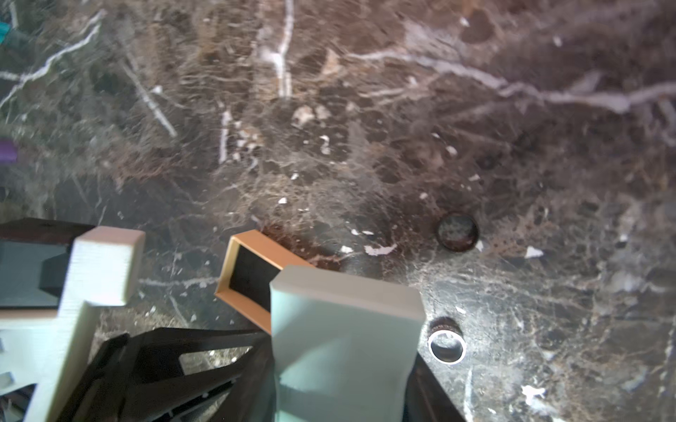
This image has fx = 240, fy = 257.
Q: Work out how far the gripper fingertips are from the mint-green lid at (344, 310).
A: roughly 2.9 centimeters
